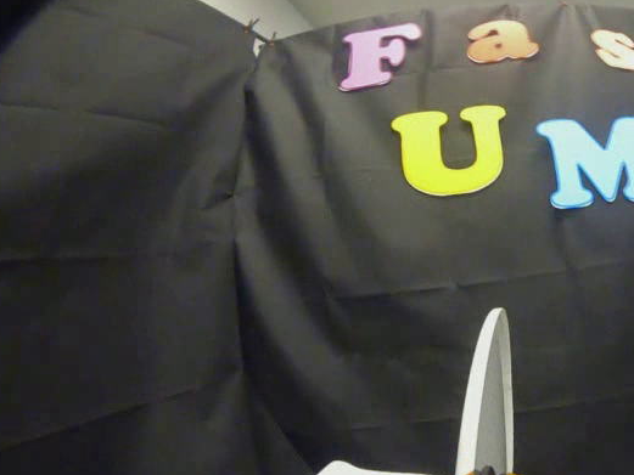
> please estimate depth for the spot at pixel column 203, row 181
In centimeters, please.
116.8 centimeters.
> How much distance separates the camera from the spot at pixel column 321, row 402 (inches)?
40.0 inches.
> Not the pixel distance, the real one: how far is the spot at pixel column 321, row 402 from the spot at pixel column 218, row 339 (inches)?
13.7 inches.
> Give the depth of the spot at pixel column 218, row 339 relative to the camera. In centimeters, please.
106.6 centimeters.
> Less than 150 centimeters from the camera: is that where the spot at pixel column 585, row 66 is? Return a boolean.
True
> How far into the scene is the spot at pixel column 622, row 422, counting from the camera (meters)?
0.697 meters.
